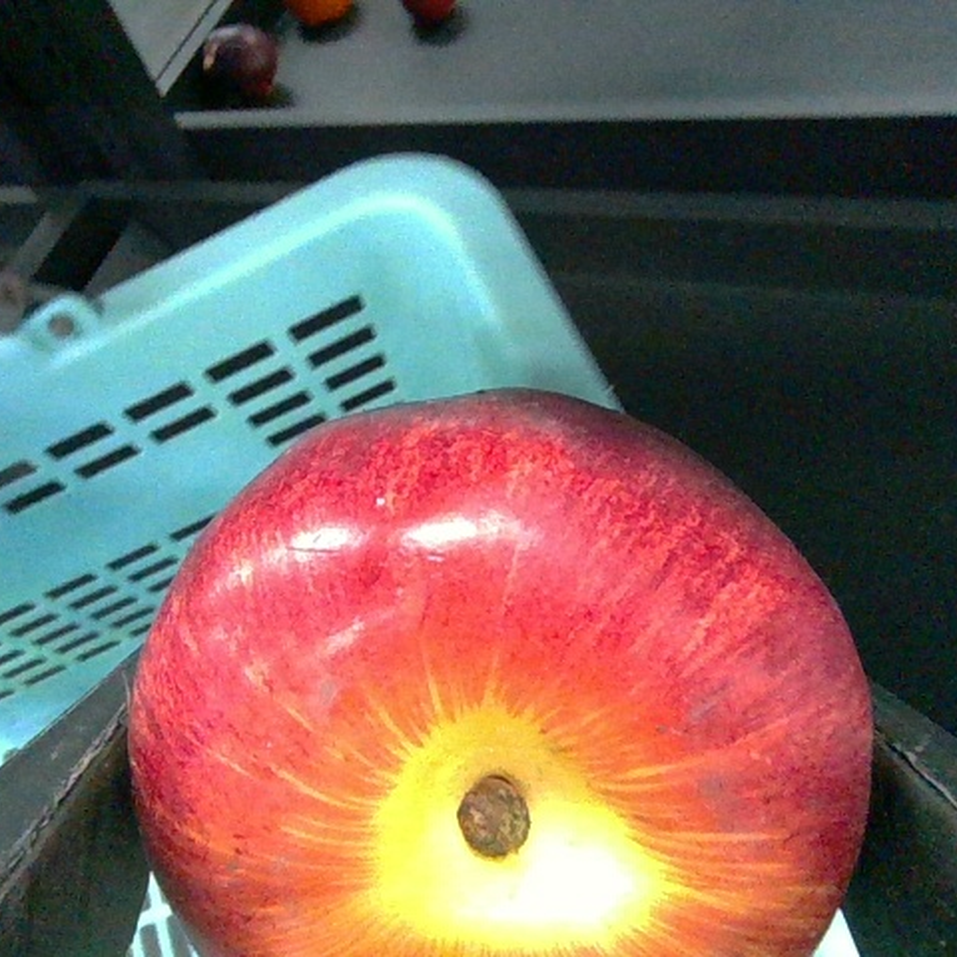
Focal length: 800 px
Is the glossy red apple at (499, 676) less than 2 centimeters from the gripper's fingertips?
Answer: no
